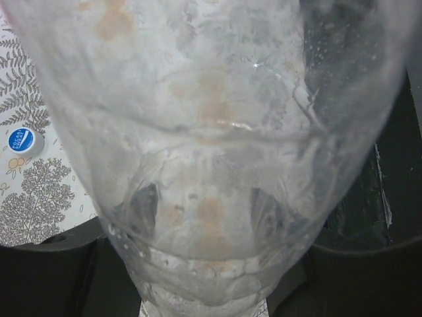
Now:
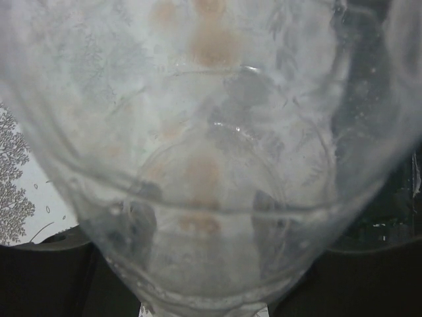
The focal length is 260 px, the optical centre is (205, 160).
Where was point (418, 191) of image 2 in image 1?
[391, 223]
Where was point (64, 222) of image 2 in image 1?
hidden
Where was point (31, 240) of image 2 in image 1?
hidden
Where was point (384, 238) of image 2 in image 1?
hidden
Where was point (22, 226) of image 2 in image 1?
hidden
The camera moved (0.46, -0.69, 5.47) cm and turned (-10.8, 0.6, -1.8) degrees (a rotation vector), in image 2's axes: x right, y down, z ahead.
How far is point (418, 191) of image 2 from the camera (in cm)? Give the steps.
Match in image 1: (391, 223)
Lens distortion: small
Corrected for the turn = (391, 223) rotated by (10.8, -0.6, 1.8) degrees = (380, 178)
Disparity in x = 380 - 418 = -38 px
Pixels from centre = 380 - 205 = 175 px
Depth = (focal length * move right - pixels from centre * move ahead) / disparity = (260 * 0.46 - 175 * 5.47) / (-38) = (119.6 - 957.25) / (-38) = -837.65 / (-38) = 22.0 cm
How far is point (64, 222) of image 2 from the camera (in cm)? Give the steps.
Match in image 1: hidden, so can't triangulate
Estimated depth ≈ 20.9 cm
